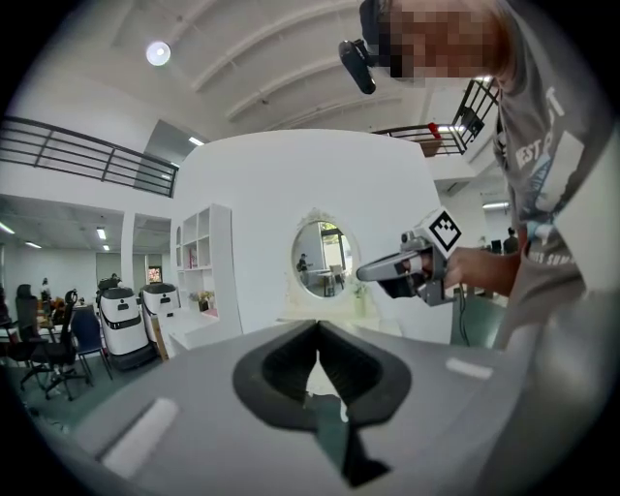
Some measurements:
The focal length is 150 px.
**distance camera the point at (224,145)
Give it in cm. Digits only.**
171.0

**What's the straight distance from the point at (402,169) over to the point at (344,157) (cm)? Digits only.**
46.1

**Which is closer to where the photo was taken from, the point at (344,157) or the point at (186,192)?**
point at (344,157)

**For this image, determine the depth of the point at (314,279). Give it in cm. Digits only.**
112.7

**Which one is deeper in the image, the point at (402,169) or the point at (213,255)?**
point at (213,255)

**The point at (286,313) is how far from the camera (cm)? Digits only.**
110.7

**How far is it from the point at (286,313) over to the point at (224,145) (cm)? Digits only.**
239.2

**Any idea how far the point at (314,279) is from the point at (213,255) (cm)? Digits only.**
100.2

